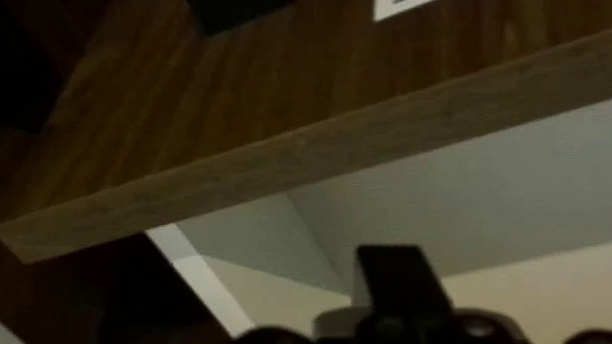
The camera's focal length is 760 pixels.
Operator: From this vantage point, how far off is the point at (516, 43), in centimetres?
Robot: 18.5 cm
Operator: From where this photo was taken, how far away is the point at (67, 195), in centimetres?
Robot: 23.0 cm
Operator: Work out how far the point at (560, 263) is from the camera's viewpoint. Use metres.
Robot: 0.383 m
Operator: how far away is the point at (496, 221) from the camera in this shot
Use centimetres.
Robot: 37.1 cm
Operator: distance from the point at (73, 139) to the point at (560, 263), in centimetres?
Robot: 24.8 cm
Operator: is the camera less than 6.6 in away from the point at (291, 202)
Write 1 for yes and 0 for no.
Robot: 0
